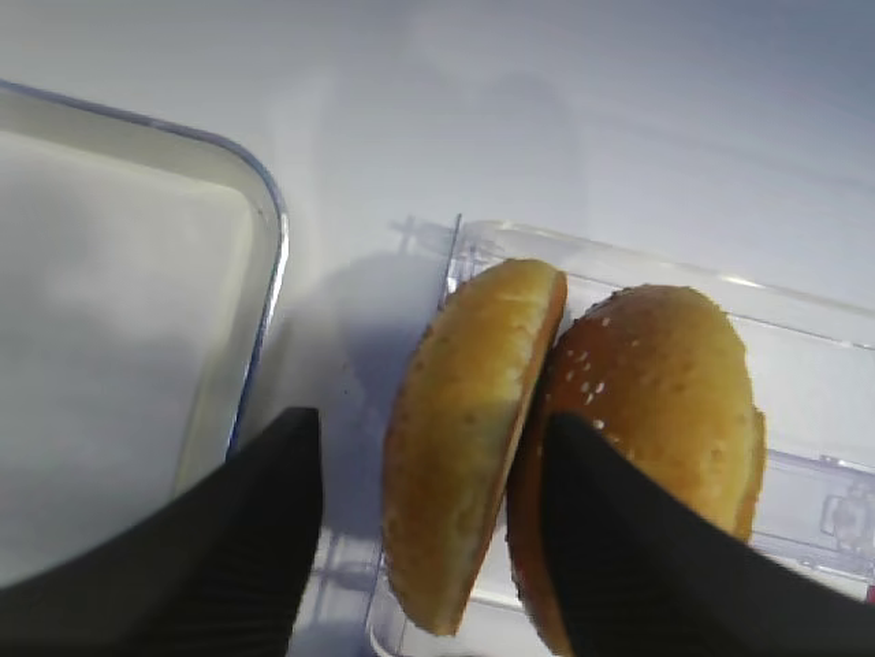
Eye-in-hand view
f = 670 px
Q: How far ahead of the fingertips is the tray at pixel (810, 345), measured along the gripper's pointing direction, in m? Return JSON.
A: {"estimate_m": 0.109}
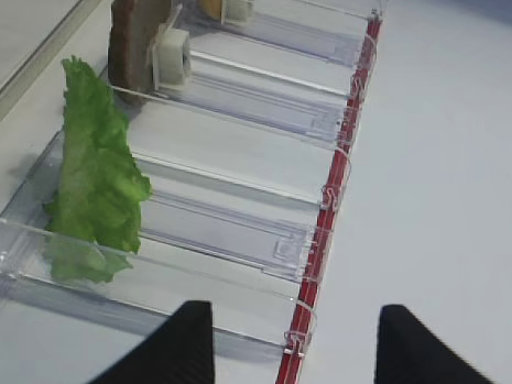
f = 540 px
Q: How far ahead of the fingertips is the red strip at pixel (291, 365), measured along the gripper's pointing direction, in m? Return JSON.
A: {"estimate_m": 0.138}
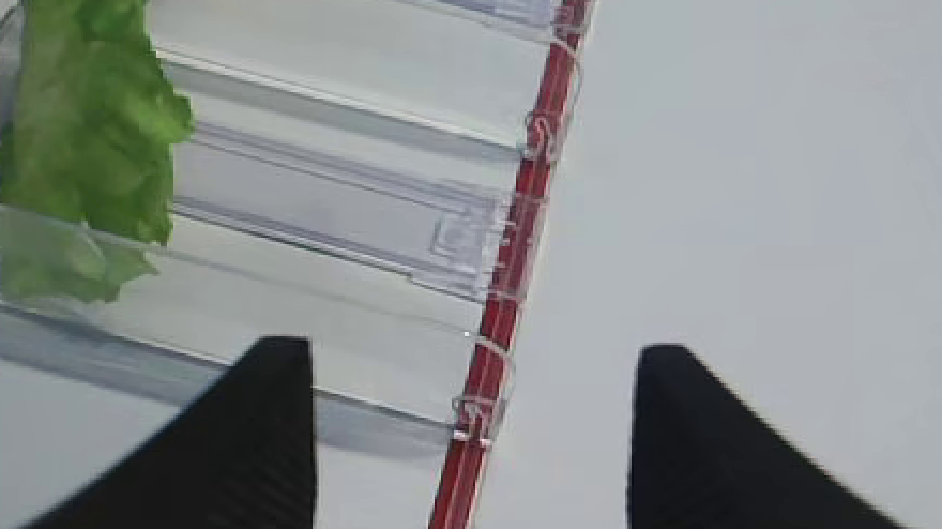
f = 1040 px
Q: How far ahead of the fingertips is the red strip at pixel (465, 463), measured along the gripper's pointing direction, in m? Return JSON.
A: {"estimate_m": 0.138}
